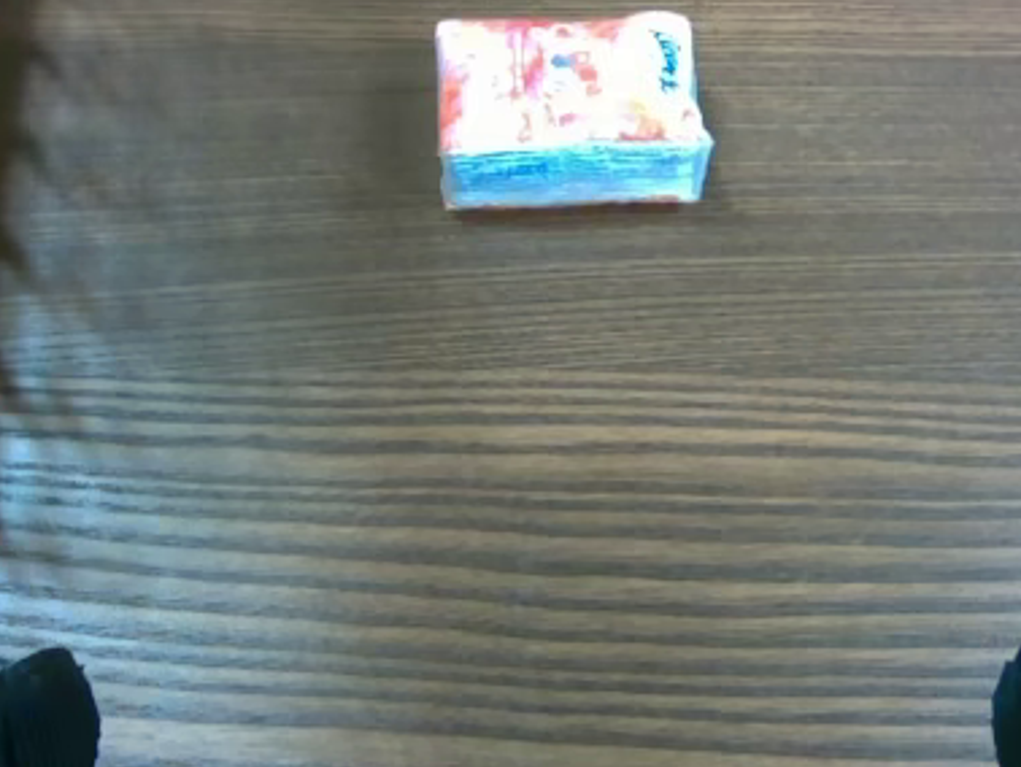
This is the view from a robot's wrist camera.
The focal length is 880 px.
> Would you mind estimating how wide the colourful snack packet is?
69 millimetres
